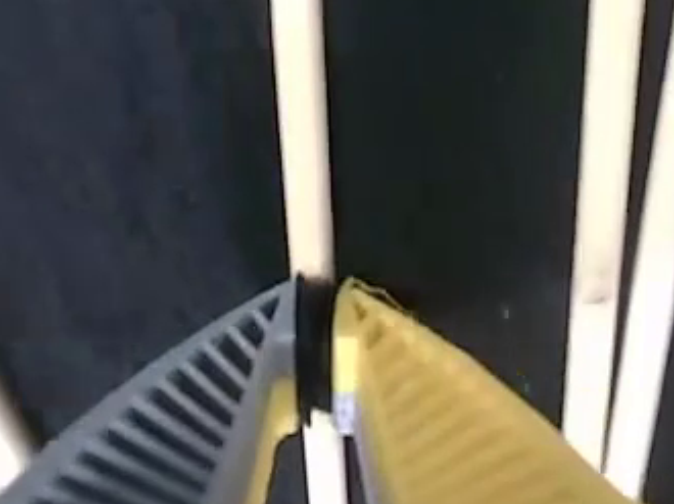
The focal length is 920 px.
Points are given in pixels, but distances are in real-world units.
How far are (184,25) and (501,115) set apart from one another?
44mm

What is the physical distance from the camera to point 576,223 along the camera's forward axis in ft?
0.43

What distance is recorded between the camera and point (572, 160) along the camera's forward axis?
126 mm

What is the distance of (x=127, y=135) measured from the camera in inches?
5.01

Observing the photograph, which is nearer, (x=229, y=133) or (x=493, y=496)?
(x=493, y=496)

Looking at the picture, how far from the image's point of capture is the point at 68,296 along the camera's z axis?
0.14 metres

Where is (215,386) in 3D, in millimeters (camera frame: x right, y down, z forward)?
(-14, 16, 110)

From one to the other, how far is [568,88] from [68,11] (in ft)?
0.22

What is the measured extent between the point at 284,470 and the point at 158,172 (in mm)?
55

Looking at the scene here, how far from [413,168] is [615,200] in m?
0.03

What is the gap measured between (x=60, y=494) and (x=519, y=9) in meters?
0.08

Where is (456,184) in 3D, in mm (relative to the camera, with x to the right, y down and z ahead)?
(17, -9, 128)

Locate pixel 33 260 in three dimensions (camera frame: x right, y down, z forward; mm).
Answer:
(-44, 1, 137)

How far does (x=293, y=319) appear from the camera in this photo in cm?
12.4

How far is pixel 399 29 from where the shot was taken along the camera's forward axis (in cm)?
11.8

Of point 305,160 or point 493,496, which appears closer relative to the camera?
point 493,496

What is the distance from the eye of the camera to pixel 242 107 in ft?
0.41

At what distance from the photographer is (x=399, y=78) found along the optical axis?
0.399ft

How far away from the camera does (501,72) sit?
0.394ft

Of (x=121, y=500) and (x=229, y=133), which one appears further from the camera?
(x=229, y=133)

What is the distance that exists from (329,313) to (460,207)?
0.03 m
